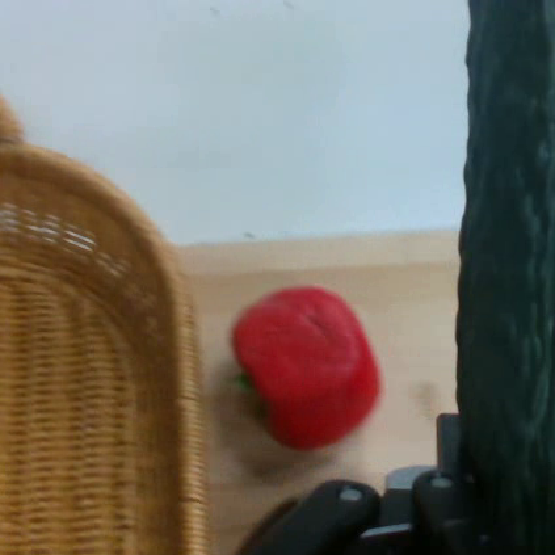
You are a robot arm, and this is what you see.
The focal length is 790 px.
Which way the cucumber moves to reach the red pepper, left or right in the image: left.
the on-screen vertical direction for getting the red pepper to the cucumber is up
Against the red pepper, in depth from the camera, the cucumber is closer.
